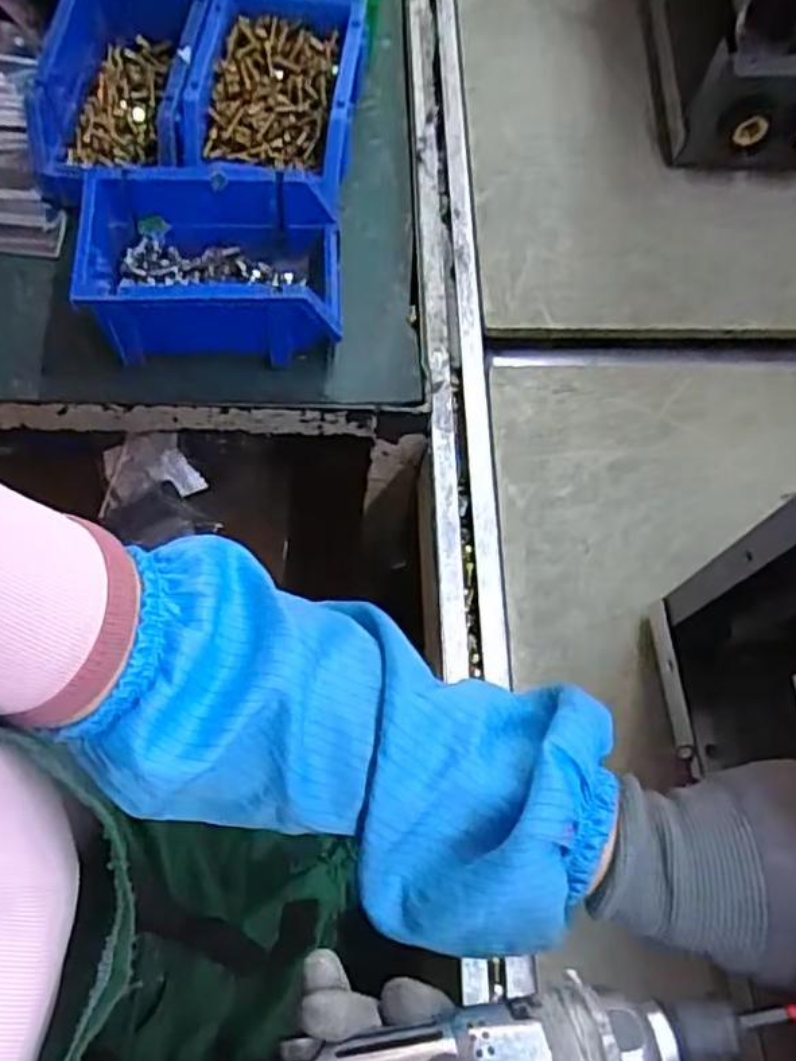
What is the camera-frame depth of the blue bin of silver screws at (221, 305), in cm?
50.6
